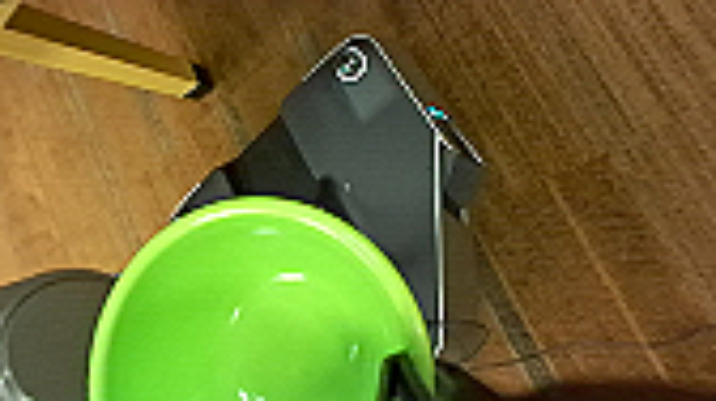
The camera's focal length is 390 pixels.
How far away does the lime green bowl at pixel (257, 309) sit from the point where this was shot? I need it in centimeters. 17.5 cm
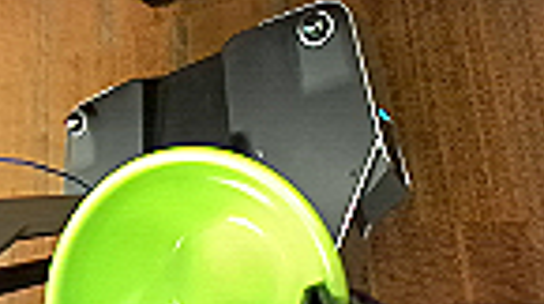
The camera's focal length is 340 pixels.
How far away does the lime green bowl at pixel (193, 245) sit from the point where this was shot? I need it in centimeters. 18.0 cm
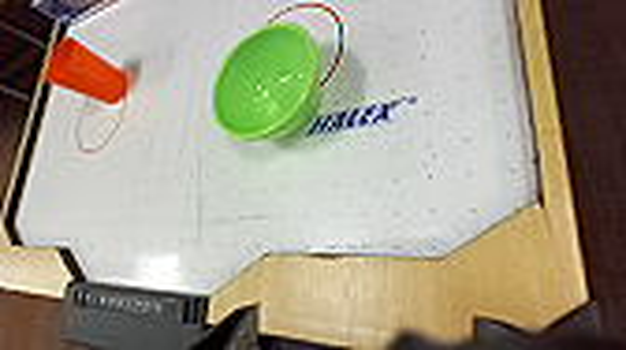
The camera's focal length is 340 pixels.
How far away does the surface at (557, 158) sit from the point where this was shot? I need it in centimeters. 19.7 cm
